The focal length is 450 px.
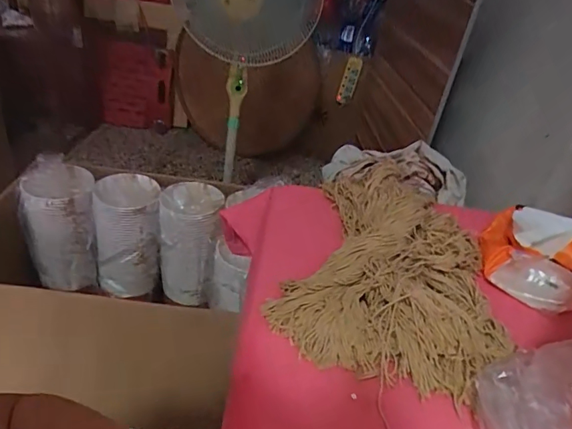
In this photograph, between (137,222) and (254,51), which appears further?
(254,51)

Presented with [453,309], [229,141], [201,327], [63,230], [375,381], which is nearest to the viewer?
[375,381]

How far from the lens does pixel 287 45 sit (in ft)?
4.59

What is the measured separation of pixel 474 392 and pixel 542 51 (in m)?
1.23

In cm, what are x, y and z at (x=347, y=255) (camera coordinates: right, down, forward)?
(6.8, 4.5, 49.7)

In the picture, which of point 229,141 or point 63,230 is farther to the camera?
point 229,141

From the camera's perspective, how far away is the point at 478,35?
51.30 inches

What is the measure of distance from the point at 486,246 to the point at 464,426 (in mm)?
290

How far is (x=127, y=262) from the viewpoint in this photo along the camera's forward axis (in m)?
1.21

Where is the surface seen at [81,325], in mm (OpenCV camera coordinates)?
(-397, 214, 877)

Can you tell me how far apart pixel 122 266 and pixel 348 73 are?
1.55 meters

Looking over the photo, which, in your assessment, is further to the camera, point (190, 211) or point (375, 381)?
point (190, 211)

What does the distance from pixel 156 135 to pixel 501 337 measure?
2228 millimetres

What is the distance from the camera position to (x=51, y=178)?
1136 mm

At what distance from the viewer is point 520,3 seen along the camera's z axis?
4.041 feet

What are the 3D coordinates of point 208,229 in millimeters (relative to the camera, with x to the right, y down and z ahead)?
(-194, 37, 1127)

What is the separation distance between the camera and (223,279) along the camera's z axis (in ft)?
3.36

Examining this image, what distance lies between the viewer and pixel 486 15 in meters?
1.26

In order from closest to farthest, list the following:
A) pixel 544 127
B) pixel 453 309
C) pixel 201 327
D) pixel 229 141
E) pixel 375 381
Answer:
pixel 375 381, pixel 453 309, pixel 201 327, pixel 544 127, pixel 229 141

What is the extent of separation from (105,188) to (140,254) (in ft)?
0.64

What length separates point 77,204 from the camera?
3.630 feet

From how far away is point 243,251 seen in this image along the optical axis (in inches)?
29.92

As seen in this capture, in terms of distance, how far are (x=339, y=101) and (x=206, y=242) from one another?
1.42m
